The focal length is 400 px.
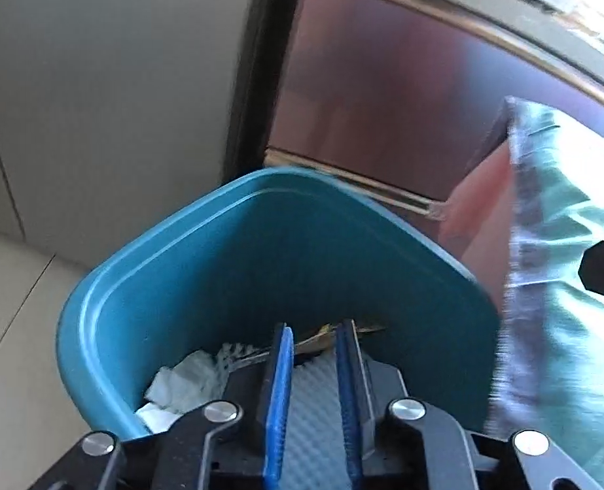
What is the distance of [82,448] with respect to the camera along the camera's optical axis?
2.54 inches

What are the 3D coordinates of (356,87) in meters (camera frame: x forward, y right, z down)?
(0.558, 0.080, -0.232)

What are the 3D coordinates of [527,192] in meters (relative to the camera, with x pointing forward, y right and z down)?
(0.254, 0.161, -0.037)

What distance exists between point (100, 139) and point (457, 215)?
1.833 ft

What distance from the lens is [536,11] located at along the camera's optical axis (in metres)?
0.409

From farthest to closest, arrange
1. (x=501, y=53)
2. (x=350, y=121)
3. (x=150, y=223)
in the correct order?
(x=150, y=223) → (x=350, y=121) → (x=501, y=53)

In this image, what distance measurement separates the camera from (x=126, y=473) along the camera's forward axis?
67 millimetres

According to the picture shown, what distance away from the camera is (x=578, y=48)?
0.424m

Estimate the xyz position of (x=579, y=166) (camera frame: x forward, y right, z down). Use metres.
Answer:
(0.248, 0.210, -0.058)

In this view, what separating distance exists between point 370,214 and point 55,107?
0.595 meters

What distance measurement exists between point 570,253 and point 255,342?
23.9cm

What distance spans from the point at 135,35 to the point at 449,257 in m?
0.480

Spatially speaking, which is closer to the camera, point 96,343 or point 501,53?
point 96,343

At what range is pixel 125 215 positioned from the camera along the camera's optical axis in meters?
0.719

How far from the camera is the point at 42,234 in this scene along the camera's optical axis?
0.826m

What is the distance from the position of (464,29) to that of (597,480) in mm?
532

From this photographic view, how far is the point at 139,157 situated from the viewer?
607mm

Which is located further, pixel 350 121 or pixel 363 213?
pixel 350 121

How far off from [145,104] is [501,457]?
0.595m

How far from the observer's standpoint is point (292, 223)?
0.866 ft

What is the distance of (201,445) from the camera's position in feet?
0.222

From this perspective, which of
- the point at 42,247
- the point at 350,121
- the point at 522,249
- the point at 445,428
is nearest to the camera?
the point at 445,428

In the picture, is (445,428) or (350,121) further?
(350,121)
